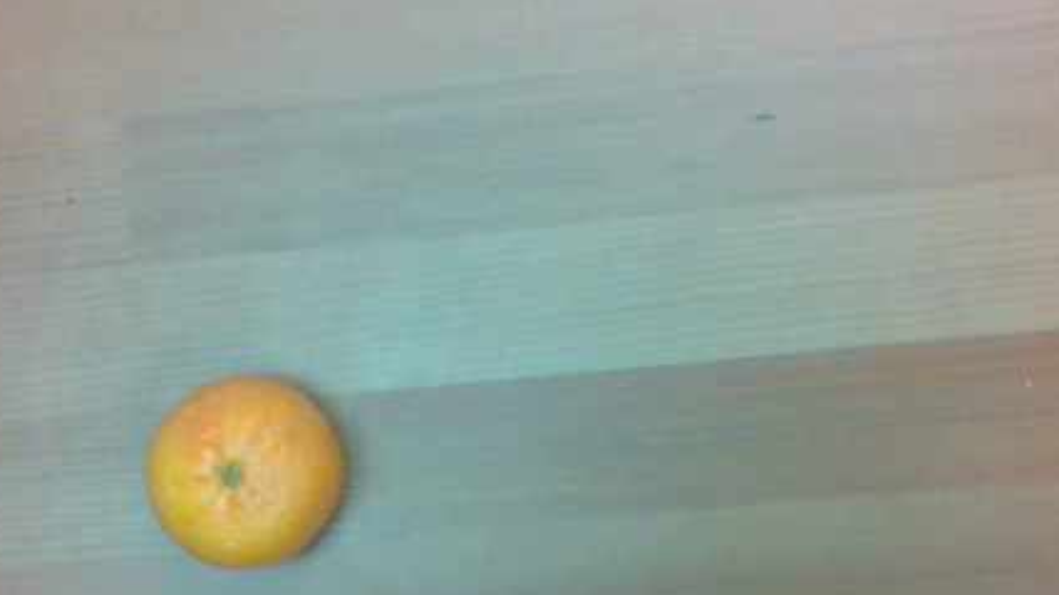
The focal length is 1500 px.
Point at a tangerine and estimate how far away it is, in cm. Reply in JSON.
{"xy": [244, 454], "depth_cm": 39.1}
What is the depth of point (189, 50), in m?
0.433
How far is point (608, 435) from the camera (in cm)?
42.5
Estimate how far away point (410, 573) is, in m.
0.426
